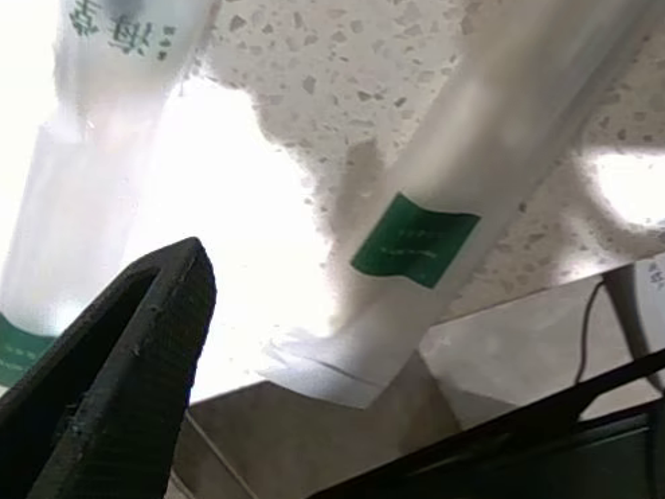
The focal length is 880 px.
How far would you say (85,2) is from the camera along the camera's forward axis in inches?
8.50

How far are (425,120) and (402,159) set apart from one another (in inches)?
0.49

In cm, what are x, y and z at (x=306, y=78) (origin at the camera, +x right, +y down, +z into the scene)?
(-0.6, -4.4, 23.5)

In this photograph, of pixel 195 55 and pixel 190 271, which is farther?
pixel 195 55

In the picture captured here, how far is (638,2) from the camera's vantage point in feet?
0.645

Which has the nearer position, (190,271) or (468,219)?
(190,271)

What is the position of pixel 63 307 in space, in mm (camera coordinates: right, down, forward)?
(-77, 17, 270)

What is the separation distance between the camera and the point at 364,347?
10.75 inches

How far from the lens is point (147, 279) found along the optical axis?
12.5 cm

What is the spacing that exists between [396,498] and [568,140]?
0.621 feet

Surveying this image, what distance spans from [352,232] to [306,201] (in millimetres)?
16

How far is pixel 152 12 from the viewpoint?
21.6cm

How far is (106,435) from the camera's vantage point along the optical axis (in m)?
0.101

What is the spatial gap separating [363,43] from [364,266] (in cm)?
6.0

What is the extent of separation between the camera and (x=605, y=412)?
0.328 metres

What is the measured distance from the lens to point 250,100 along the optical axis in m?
0.241

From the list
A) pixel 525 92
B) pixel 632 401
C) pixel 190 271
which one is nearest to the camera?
pixel 190 271

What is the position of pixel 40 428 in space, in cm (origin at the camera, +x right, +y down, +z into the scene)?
(-3.2, 2.0, 10.1)

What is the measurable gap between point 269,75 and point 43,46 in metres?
0.057

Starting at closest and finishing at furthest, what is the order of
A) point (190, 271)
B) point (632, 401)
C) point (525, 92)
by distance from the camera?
point (190, 271)
point (525, 92)
point (632, 401)

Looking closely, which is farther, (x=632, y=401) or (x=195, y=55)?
(x=632, y=401)

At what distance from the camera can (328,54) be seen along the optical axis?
231 millimetres

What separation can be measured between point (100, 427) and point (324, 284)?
163 millimetres
